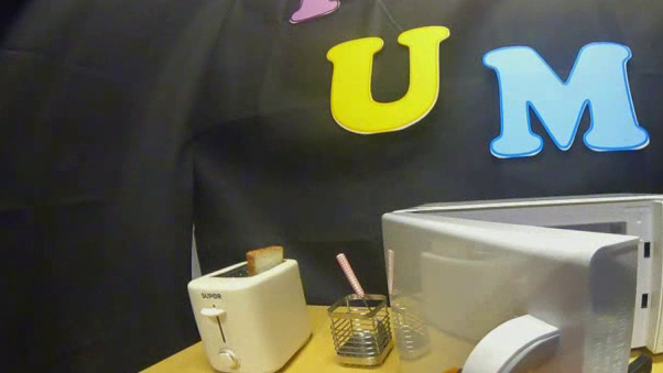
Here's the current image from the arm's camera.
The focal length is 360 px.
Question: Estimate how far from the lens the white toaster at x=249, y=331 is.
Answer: 18.3 inches.

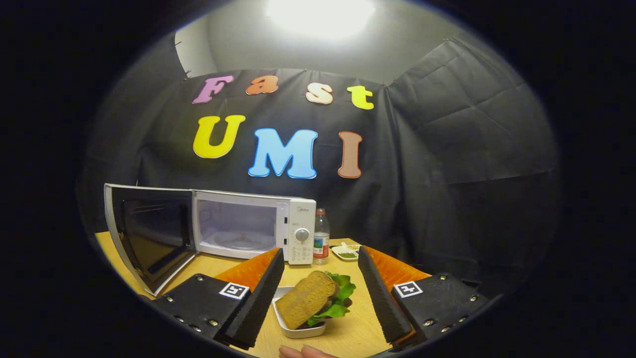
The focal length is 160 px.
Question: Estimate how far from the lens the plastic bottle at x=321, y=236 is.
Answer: 19.0 inches.

